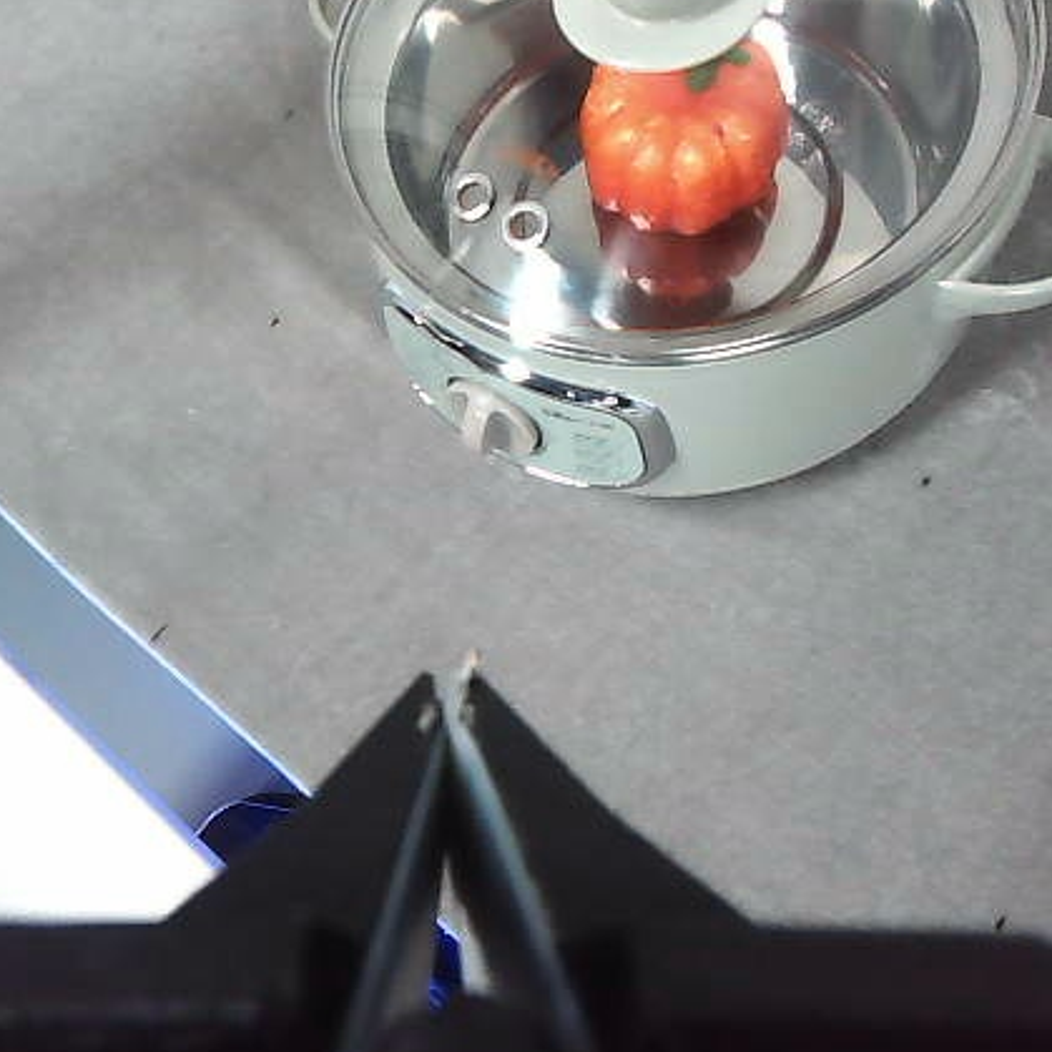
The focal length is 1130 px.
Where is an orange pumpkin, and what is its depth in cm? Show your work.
Pixel: (684, 136)
Opposite edges: (586, 160), (787, 126)
Span in pixels = √((787 - 586)² + (160 - 126)²) = 204 px
Physical span ≈ 7.5 cm
Depth = focal length × physical span / span in pixels = 1130 × 7.5 / 204 = 41.5 cm
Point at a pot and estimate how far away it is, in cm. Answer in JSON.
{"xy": [734, 400], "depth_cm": 37.1}
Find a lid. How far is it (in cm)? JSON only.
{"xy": [493, 61], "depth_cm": 48.3}
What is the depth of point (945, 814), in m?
0.41
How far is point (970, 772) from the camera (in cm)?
41.4
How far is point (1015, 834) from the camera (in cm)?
40.4
